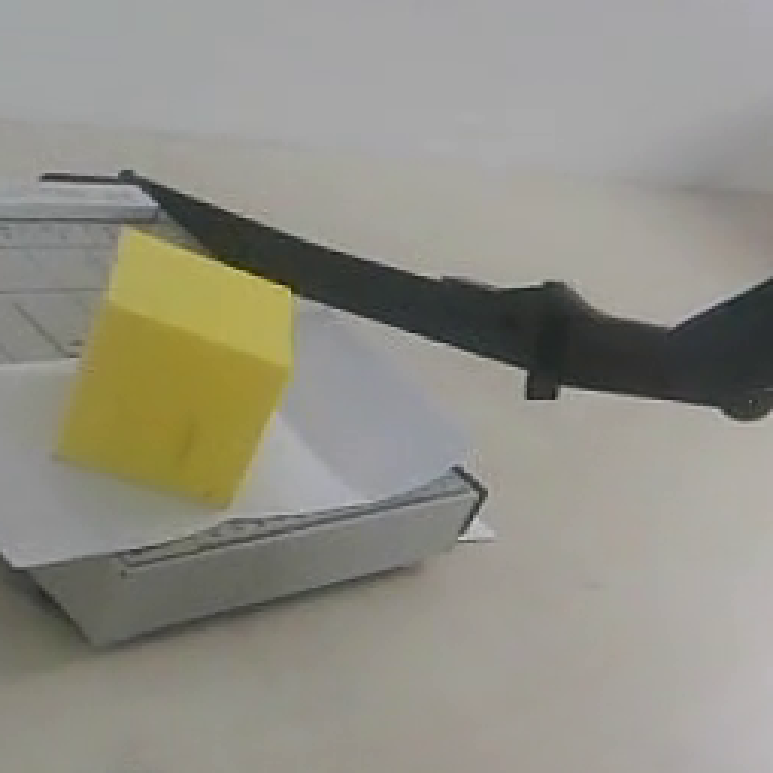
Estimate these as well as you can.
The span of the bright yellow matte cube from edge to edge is 6.2 cm.
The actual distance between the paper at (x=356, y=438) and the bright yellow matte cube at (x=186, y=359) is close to 11.6 cm.
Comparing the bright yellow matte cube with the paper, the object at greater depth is the paper.
